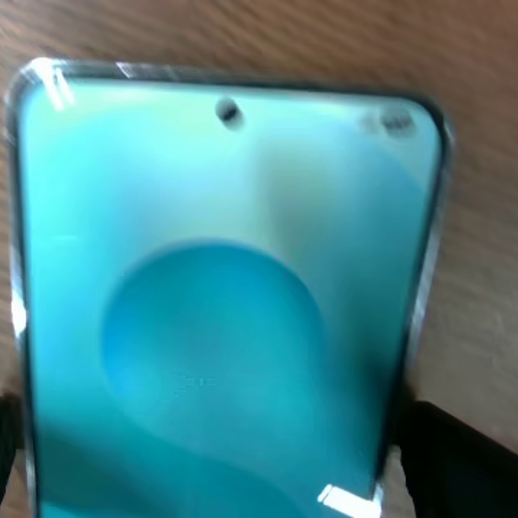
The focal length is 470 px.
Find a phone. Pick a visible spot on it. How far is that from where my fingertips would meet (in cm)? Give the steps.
Where the fingertips would meet: at (211, 425), depth ≈ 9.5 cm
Phone: at (226, 196), depth ≈ 8.0 cm
Ahead = object depth − fingertip depth = 8.0 − 9.5 = -1.5 cm
Right of the fingertips ≈ 0.3 cm
Down from the fingertips ≈ -4.5 cm
Total distance = √(ahead² + right² + down²) = √((-1.5)² + 0.3² + (-4.5)²) = 4.8 cm
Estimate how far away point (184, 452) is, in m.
0.092
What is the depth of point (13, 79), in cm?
7.9
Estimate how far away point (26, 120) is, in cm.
7.9
